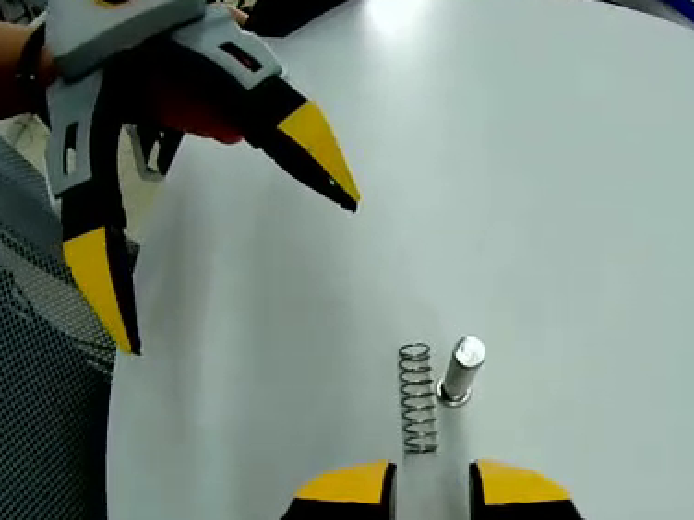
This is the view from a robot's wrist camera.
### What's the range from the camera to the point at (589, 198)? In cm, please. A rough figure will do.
22cm

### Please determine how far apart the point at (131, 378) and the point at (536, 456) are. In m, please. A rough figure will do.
0.22m

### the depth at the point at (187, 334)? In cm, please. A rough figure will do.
21cm

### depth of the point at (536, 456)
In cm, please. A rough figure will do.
15cm

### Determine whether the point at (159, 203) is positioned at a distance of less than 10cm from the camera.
Nope

